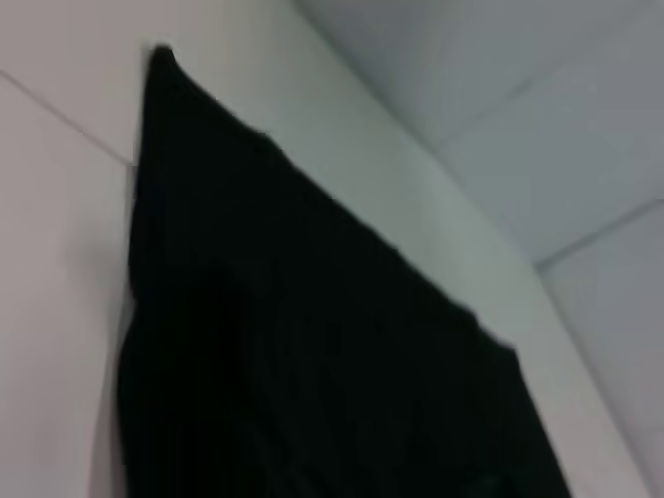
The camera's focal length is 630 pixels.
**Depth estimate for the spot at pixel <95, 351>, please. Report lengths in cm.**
Estimated at 24.2 cm.

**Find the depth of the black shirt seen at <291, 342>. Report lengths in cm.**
Depth: 34.7 cm.

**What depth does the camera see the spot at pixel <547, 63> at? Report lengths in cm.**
Maybe 94.2 cm.

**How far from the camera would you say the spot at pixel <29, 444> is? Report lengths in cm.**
20.0 cm, roughly.

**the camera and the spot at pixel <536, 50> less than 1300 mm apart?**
Yes.

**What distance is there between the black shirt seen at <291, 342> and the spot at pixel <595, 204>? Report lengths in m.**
0.937 m or so.

